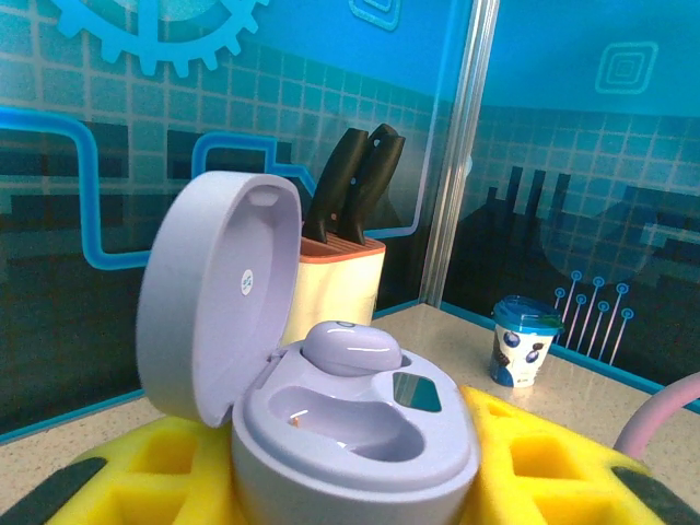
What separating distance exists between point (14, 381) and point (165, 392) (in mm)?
478

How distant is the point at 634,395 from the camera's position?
2.056 feet

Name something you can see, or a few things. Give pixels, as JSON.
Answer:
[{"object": "open lilac case", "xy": [329, 439]}]

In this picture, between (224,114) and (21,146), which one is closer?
(21,146)

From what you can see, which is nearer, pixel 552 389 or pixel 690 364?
pixel 552 389

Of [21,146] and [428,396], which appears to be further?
[21,146]

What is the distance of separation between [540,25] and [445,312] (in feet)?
1.886

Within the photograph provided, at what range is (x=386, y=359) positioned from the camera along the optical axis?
0.085m

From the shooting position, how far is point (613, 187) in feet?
2.305

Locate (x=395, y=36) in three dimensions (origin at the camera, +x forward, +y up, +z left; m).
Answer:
(0.675, 0.359, -0.073)

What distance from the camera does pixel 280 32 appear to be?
526mm

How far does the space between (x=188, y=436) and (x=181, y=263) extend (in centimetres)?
3.3

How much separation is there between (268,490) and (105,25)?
0.473 m

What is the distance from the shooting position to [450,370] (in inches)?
24.82

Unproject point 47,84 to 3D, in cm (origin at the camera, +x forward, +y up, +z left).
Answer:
(37.3, 15.7, 26.8)

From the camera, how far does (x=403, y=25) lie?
2.230 feet

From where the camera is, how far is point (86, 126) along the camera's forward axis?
0.403m

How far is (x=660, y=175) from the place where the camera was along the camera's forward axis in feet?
2.159
